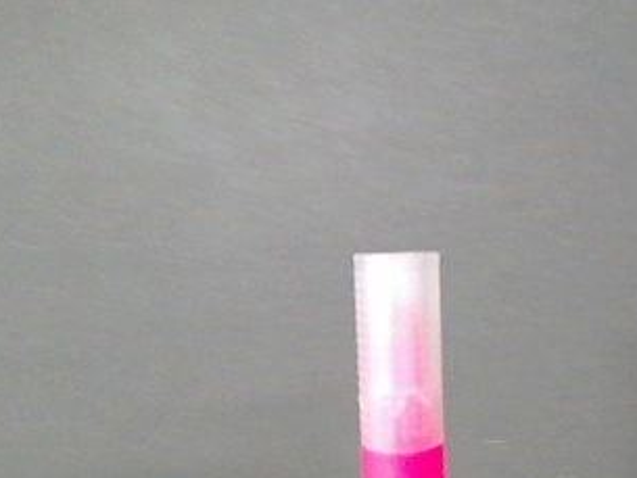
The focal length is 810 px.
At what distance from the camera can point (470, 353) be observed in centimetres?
33.0

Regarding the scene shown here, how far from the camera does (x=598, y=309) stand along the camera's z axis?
0.310 meters

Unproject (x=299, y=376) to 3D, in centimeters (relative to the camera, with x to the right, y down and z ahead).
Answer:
(-0.8, 6.1, 35.8)

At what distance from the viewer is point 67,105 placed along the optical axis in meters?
0.396

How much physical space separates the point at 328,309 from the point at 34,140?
159 mm

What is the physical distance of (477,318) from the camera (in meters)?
0.328

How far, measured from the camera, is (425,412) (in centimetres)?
13.4

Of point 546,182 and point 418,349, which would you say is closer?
point 418,349

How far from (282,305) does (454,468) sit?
103 millimetres

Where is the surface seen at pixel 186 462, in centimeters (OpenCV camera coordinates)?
(-6.0, 10.4, 38.1)

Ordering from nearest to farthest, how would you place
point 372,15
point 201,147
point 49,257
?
point 372,15 < point 201,147 < point 49,257

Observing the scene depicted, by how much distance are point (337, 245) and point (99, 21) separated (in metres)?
0.145

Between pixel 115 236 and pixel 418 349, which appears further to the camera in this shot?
pixel 115 236

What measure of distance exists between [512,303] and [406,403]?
200 mm

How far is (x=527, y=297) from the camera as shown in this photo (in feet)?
1.051

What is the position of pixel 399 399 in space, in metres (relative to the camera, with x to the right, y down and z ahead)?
(0.014, 0.027, 0.133)

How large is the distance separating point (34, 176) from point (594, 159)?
0.254m

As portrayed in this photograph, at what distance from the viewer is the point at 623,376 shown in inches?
12.05

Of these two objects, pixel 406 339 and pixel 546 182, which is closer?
pixel 406 339

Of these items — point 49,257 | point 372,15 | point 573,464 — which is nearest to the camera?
point 573,464

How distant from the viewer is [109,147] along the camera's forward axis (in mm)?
389

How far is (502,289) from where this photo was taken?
324 mm

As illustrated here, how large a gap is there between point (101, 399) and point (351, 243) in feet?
0.480
